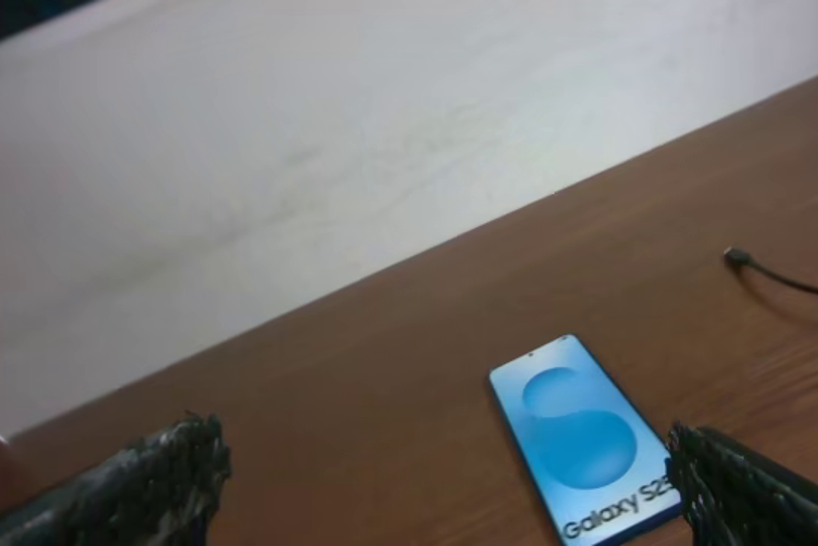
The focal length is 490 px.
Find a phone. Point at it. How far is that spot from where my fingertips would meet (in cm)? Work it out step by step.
Where the fingertips would meet: at (453, 448), depth ≈ 9.5 cm
Phone: at (594, 449), depth ≈ 28.6 cm
Forward = object depth - fingertip depth = 28.6 - 9.5 = 19.1 cm
Right of the fingertips ≈ 8.1 cm
Down from the fingertips ≈ 6.8 cm
Total distance = √(forward² + right² + down²) = √(19.1² + 8.1² + 6.8²) = 21.8 cm
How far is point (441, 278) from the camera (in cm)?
56.3
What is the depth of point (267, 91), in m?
0.535
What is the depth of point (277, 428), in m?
0.436
